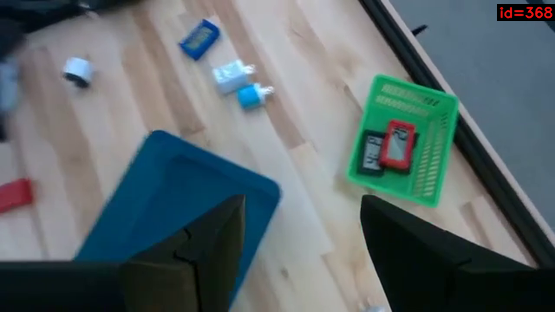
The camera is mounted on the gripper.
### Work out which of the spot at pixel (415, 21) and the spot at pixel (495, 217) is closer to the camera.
spot at pixel (495, 217)

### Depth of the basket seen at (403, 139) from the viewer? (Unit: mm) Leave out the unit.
378

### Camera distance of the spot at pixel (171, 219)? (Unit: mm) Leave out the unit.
388

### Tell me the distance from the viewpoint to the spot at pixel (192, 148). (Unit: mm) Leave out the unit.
358

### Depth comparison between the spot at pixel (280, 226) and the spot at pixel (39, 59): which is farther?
spot at pixel (39, 59)

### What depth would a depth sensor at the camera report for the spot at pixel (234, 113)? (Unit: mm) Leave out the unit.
428

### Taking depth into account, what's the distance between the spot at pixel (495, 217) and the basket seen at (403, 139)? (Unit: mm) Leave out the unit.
165

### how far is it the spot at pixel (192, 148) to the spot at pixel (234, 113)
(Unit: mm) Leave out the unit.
99

